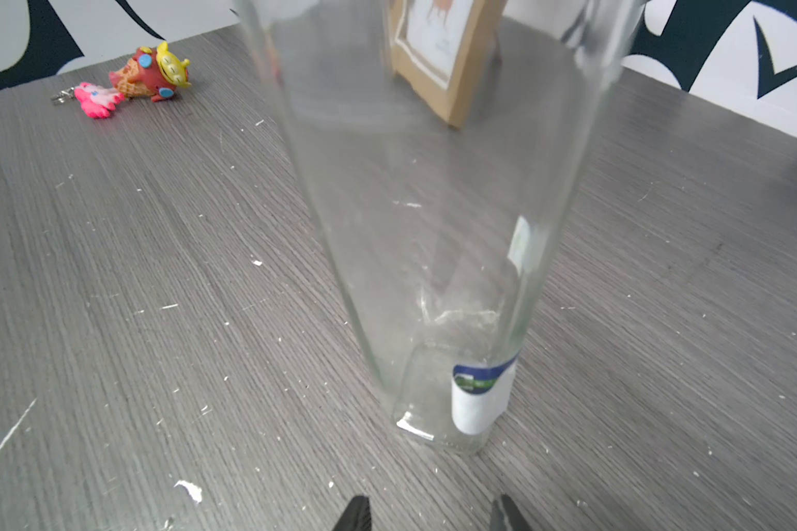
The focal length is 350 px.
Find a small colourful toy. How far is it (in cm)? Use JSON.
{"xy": [153, 72], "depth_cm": 35.2}
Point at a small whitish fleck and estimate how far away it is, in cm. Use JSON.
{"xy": [191, 487], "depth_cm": 16.3}
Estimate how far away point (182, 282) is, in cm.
23.1
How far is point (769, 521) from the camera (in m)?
0.152
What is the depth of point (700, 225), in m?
0.256
